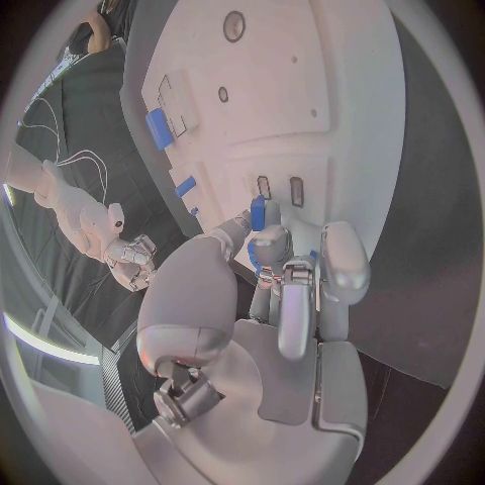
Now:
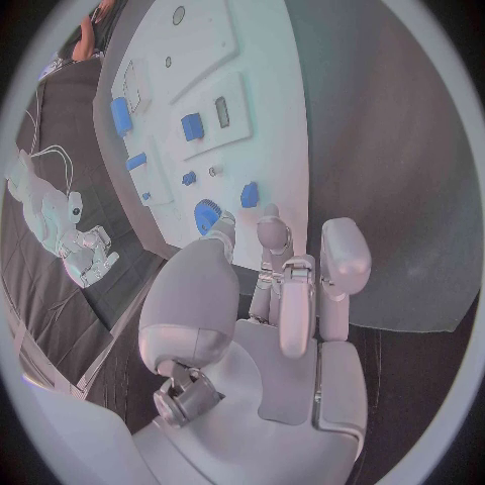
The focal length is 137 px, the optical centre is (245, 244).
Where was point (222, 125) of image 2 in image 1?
[296, 205]
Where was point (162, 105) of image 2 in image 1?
[215, 139]
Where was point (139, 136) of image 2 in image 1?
[184, 154]
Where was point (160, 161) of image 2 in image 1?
[211, 189]
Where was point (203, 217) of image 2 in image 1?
[260, 259]
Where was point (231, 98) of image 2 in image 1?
[313, 186]
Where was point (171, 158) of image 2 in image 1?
[226, 192]
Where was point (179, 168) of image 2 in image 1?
[235, 205]
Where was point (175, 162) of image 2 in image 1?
[231, 198]
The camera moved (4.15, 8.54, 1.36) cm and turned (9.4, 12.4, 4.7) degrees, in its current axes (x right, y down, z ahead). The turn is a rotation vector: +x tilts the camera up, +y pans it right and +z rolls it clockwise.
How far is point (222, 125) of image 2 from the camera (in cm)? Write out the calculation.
In image 1: (296, 205)
Lens distortion: too large to triangulate
Estimated depth ~ 12.0 cm
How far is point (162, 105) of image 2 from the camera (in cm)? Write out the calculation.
In image 1: (215, 139)
Lens distortion: too large to triangulate
Estimated depth ~ 13.9 cm
